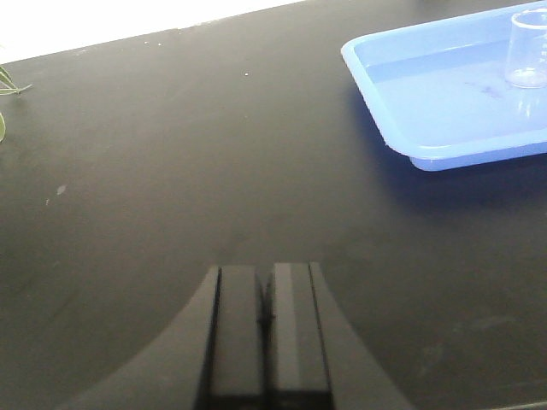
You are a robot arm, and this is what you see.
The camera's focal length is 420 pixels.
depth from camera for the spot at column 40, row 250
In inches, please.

13.7 in

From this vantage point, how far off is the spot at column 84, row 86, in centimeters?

63.9 cm

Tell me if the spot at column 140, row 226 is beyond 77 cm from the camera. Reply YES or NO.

NO

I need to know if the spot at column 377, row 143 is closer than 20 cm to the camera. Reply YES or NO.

NO

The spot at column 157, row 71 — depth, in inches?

24.9 in

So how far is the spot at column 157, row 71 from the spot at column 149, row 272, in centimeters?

41.1 cm

